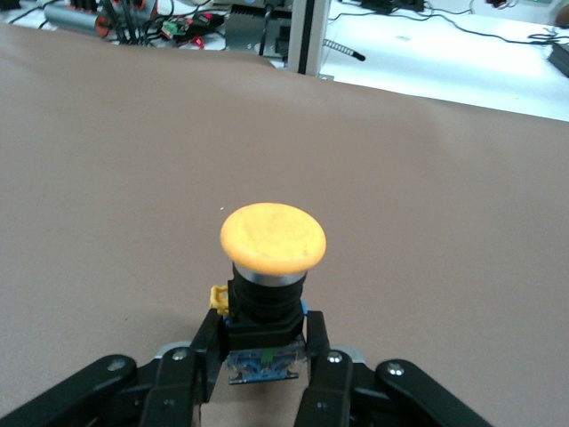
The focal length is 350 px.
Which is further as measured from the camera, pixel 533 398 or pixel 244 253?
pixel 533 398

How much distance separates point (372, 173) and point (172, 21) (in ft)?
1.432

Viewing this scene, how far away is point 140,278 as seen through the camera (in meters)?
0.211

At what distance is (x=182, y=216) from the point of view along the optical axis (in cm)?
25.3

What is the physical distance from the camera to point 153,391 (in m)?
0.093

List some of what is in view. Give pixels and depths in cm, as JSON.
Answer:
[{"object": "cap", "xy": [273, 236], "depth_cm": 12.5}]

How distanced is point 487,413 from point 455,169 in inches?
8.93

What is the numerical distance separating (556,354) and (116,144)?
1.188 ft

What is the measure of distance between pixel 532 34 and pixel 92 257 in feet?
3.400

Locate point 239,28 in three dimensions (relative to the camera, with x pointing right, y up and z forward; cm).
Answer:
(-7.2, 28.3, 51.4)

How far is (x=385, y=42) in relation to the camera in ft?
2.148

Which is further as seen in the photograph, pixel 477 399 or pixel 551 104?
pixel 551 104

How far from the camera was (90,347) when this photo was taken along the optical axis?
0.581ft

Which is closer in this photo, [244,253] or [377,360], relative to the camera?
[244,253]

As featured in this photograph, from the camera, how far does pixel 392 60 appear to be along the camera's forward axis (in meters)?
0.582

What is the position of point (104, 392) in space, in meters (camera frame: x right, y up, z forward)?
(-0.053, -0.051, 0.099)

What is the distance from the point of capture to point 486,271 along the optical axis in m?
0.240

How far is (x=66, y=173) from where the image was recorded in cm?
27.6
